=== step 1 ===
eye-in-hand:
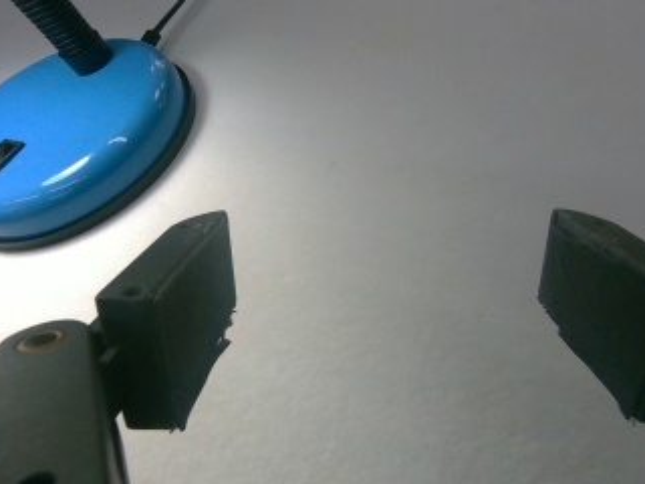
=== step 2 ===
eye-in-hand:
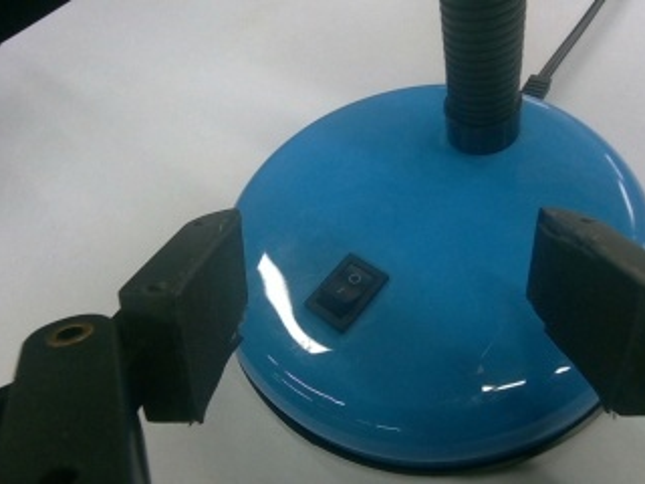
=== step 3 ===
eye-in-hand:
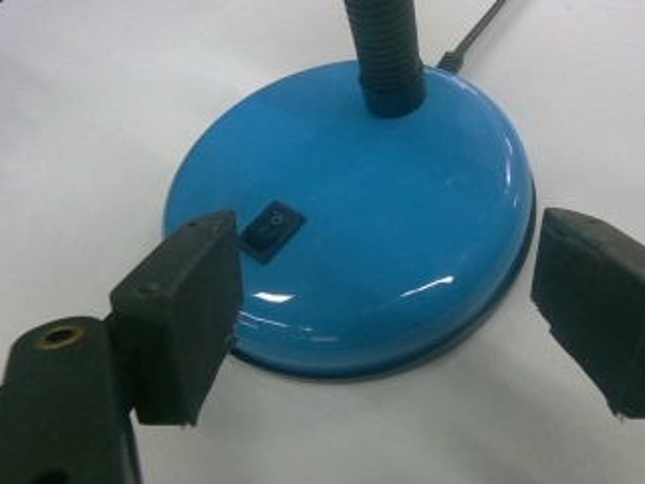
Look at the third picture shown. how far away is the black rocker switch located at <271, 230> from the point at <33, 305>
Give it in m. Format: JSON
{"answer_m": 0.115}
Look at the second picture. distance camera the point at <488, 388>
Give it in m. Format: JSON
{"answer_m": 0.104}
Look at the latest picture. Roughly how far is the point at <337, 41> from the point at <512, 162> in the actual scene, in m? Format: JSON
{"answer_m": 0.142}
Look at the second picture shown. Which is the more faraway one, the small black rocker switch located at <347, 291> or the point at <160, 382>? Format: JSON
{"answer": "small black rocker switch located at <347, 291>"}
